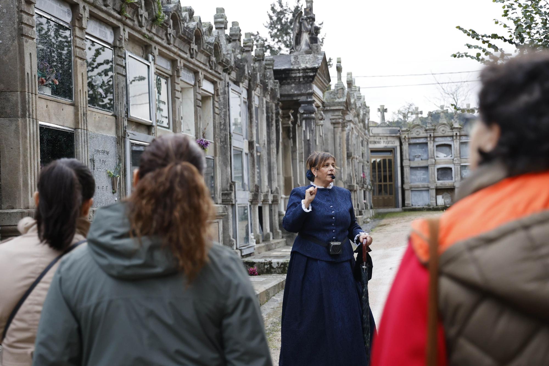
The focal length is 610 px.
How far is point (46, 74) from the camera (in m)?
6.61
